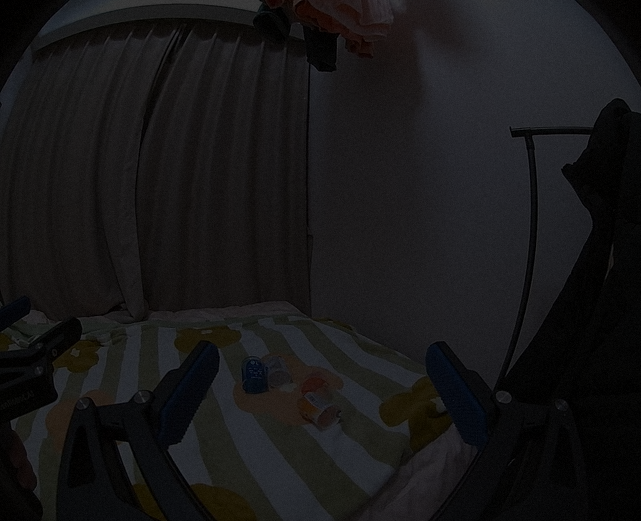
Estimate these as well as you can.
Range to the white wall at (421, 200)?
82.4 cm.
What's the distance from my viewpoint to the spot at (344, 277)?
122.4 cm.
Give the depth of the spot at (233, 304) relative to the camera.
132.4 cm.
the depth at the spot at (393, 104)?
85.3 cm.
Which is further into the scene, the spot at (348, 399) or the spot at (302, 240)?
The spot at (302, 240).
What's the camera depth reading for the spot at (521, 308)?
37.7 cm.
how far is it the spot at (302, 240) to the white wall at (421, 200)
78.4 cm.
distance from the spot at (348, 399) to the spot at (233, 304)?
97.6 cm.
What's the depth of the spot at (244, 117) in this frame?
118.3 cm.
